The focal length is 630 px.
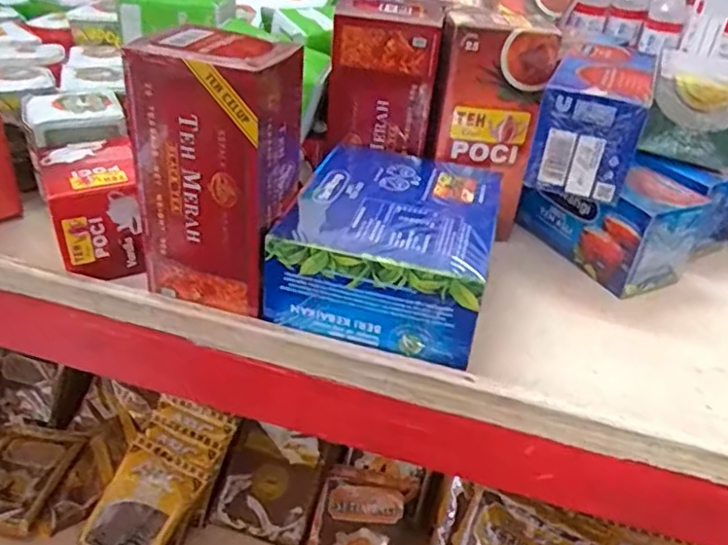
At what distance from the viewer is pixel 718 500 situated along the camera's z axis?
0.297 meters

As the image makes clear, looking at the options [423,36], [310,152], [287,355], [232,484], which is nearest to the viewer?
[287,355]

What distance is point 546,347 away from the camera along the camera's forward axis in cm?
34.6

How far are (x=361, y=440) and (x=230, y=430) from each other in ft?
1.272

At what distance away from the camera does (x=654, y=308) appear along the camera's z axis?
39.0cm

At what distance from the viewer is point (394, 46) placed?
0.372 m

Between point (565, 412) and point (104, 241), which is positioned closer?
point (565, 412)

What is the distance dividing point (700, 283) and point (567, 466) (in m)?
0.184

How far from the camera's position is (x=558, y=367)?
33.6 cm

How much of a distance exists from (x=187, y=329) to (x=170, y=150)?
3.96 inches

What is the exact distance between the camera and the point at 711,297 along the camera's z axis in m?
0.407

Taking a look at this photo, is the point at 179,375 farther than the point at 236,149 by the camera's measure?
Yes

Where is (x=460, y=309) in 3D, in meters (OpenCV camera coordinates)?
(0.046, 0.018, 0.300)

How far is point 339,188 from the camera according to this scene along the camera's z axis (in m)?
0.351

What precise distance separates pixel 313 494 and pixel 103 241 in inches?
16.99

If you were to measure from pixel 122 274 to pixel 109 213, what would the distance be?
39mm

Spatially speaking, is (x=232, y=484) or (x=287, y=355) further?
(x=232, y=484)

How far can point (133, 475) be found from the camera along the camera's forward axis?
67.3cm

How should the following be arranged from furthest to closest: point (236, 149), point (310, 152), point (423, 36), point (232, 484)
point (232, 484), point (310, 152), point (423, 36), point (236, 149)

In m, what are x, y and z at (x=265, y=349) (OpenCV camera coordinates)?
(-0.052, 0.041, 0.332)

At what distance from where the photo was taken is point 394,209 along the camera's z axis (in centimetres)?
33.5

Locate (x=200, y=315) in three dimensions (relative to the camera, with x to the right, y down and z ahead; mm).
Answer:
(-87, 23, 336)

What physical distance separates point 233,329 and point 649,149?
298 mm
